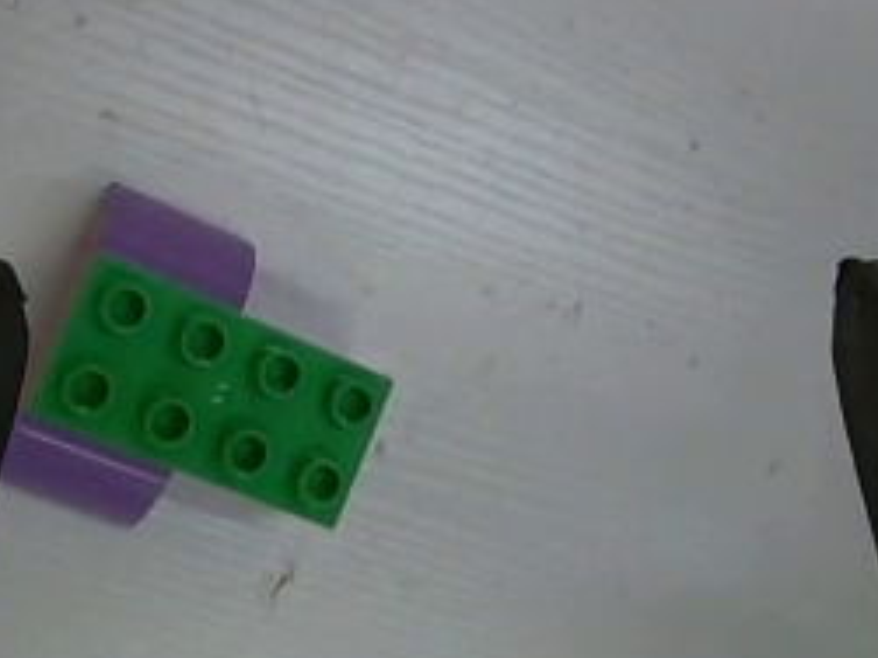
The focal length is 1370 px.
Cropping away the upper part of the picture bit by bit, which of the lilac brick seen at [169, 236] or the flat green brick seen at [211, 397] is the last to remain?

the flat green brick

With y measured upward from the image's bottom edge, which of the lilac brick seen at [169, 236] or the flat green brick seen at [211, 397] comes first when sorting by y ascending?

the flat green brick

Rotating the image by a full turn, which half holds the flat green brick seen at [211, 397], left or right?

left

